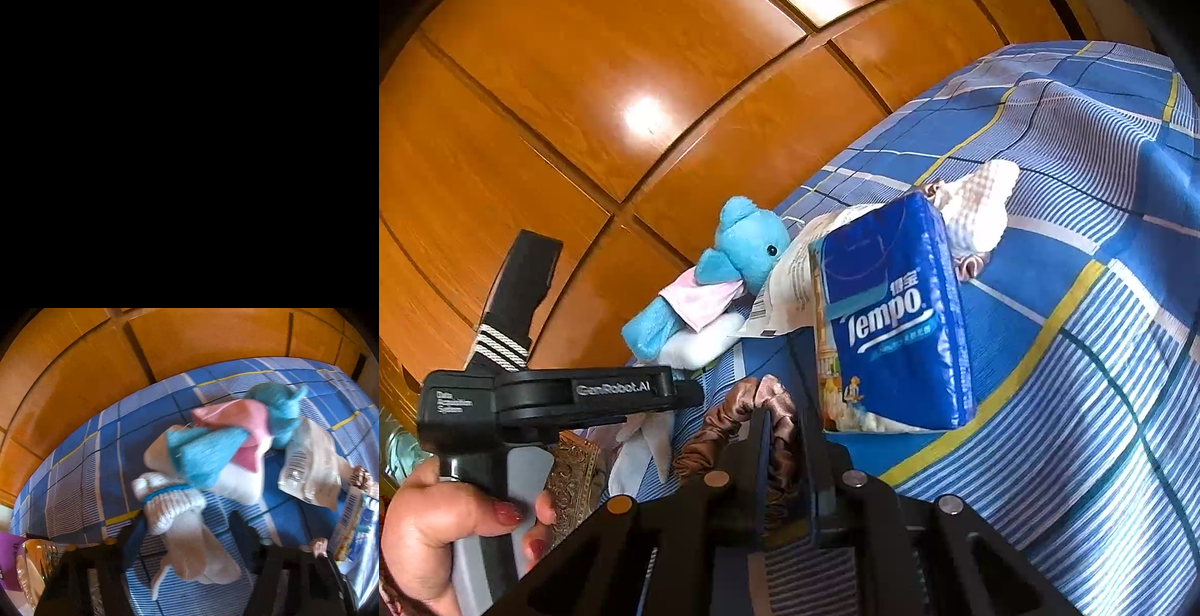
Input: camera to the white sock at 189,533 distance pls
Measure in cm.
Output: 10.0 cm
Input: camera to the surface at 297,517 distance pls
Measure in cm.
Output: 11.1 cm
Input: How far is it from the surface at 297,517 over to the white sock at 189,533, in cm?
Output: 11.0 cm
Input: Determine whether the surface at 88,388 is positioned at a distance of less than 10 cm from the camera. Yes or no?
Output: No
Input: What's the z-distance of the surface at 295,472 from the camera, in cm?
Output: 10.7 cm
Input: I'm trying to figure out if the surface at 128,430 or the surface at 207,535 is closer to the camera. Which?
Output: The surface at 207,535
